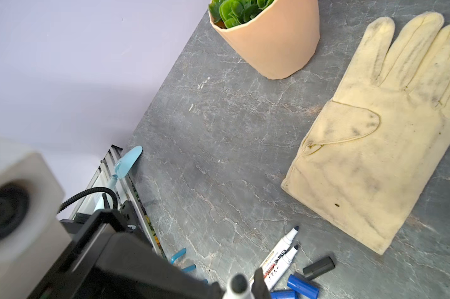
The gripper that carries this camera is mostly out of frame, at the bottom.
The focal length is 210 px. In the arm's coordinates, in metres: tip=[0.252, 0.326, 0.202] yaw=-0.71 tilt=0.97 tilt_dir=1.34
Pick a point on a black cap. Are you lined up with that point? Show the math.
Black cap: at (318, 267)
Where the gripper would land if lowered vertically: (324, 270)
Error right in the picture ≈ -0.006 m
Error up in the picture ≈ 0.002 m
Picture right, in the arm's axes = (cos(yaw), sin(yaw)) = (cos(-0.71), sin(-0.71)) = (0.758, -0.652)
Picture up, in the arm's axes = (-sin(yaw), cos(yaw)) = (0.652, 0.758)
Move = error right * picture right + error up * picture up = -0.006 * (0.758, -0.652) + 0.002 * (0.652, 0.758) = (-0.003, 0.005) m
Goal = tip + move = (0.252, 0.326) + (-0.003, 0.005) = (0.249, 0.331) m
Distance to move = sqrt((-0.003)^2 + 0.005^2) = 0.006 m
Lined up (within 0.02 m)? 0.006 < 0.02, so yes
